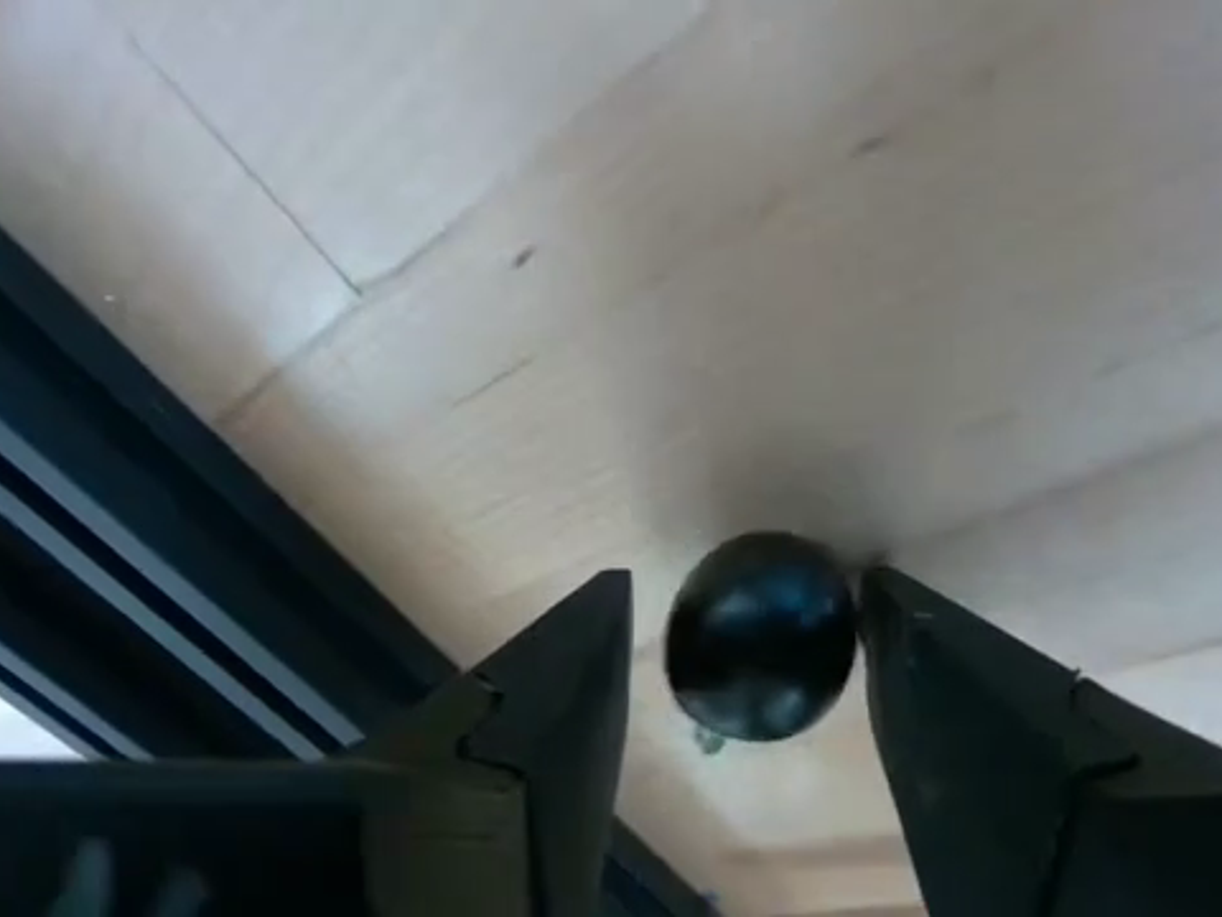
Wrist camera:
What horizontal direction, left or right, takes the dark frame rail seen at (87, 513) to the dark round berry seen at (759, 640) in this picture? right
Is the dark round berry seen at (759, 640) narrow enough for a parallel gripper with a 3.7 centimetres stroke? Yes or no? yes
